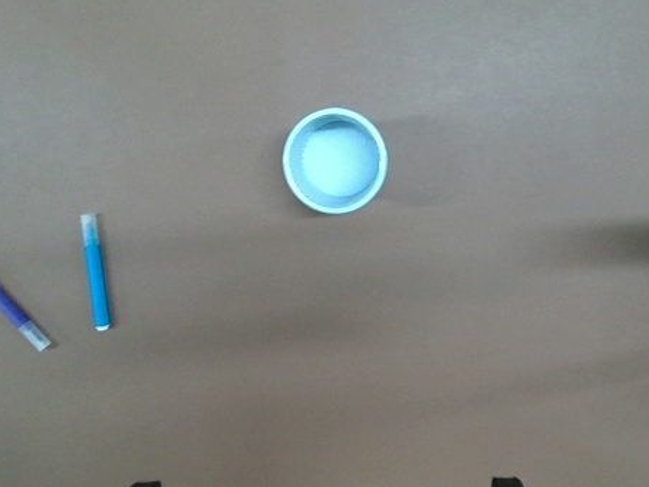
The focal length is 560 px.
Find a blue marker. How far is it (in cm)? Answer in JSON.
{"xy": [89, 220], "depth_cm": 60.1}
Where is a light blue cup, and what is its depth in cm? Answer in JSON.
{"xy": [335, 155], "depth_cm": 56.5}
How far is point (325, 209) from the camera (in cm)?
49.3
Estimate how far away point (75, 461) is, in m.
0.69
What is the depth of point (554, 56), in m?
0.54
